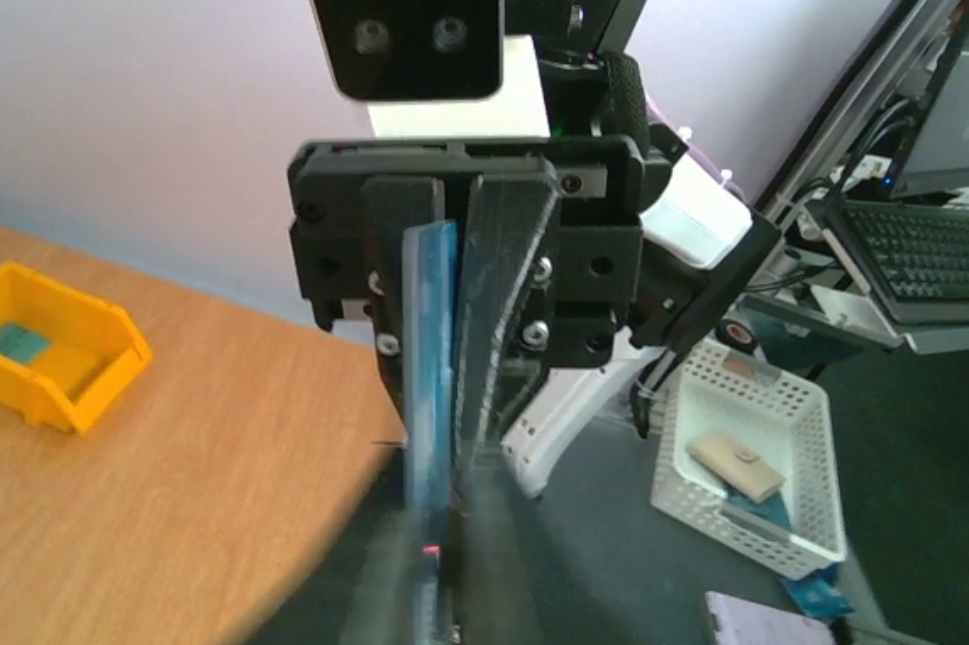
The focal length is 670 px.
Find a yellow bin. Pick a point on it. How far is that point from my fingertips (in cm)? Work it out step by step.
Where the fingertips would meet: at (444, 480), depth ≈ 9.5 cm
Yellow bin: at (22, 339), depth ≈ 72.4 cm
Ahead = object depth − fingertip depth = 72.4 − 9.5 = 62.9 cm
Right of the fingertips ≈ -46.0 cm
Down from the fingertips ≈ 7.0 cm
Straight-line distance = √(ahead² + right² + down²) = √(62.9² + (-46.0)² + 7.0²) = 78.2 cm
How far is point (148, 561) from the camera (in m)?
0.594
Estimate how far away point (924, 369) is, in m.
2.941
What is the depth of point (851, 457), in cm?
226.9
